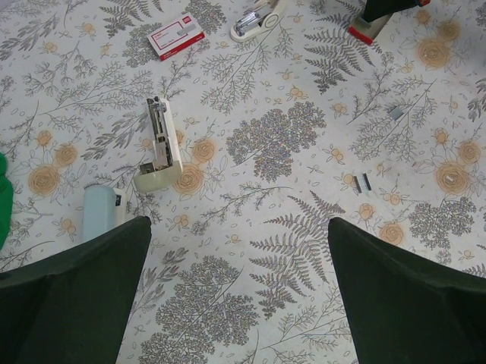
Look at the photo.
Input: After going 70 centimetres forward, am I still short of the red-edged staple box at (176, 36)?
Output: no
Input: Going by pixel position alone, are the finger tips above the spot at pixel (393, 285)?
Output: yes
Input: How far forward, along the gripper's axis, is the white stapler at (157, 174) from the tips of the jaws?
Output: 8.8 centimetres
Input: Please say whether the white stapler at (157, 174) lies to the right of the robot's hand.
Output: no
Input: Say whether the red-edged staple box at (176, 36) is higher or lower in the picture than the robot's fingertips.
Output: higher
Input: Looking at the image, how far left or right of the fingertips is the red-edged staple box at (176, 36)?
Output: left by 8.6 centimetres
